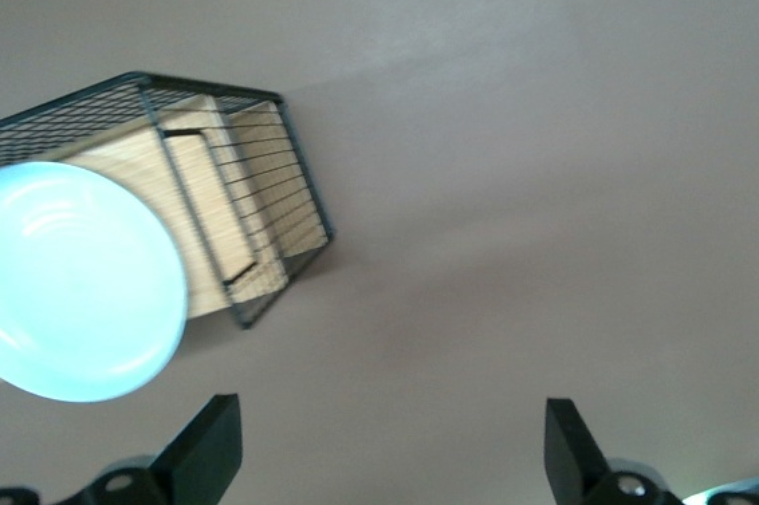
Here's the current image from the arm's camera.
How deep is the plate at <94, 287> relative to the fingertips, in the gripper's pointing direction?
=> Something like 23.1 cm.
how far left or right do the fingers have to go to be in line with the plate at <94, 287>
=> That's 24.5 cm to the left.
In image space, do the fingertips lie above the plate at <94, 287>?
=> No.
